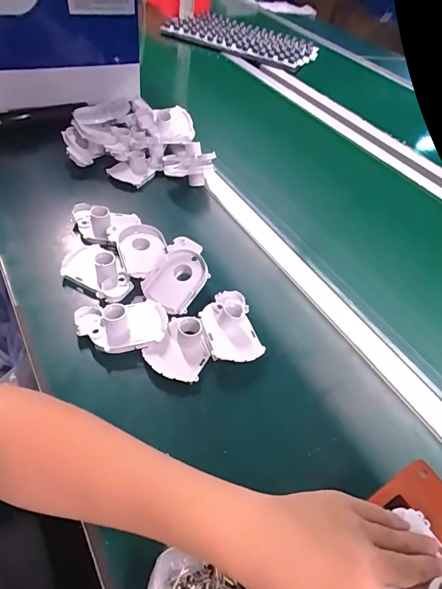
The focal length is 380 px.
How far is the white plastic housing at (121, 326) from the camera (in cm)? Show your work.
Endpoints: (76, 332), (168, 322)
Actual size ≈ 10.7 cm
Apparent size = sqrt((168 - 76)^2 + (332 - 322)^2) = 93 px
Distance = focal length * actual size / apparent size = 380 * 10.7 / 93 = 43.7 cm
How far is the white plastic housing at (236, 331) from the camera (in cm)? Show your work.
Endpoints: (219, 292), (248, 362)
Actual size ≈ 9.1 cm
Apparent size = sqrt((248 - 219)^2 + (362 - 292)^2) = 76 px
Distance = focal length * actual size / apparent size = 380 * 9.1 / 76 = 45.5 cm
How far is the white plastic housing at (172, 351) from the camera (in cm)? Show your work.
Endpoints: (141, 351), (210, 352)
Actual size ≈ 7.8 cm
Apparent size = sqrt((210 - 141)^2 + (352 - 351)^2) = 69 px
Distance = focal length * actual size / apparent size = 380 * 7.8 / 69 = 43.0 cm
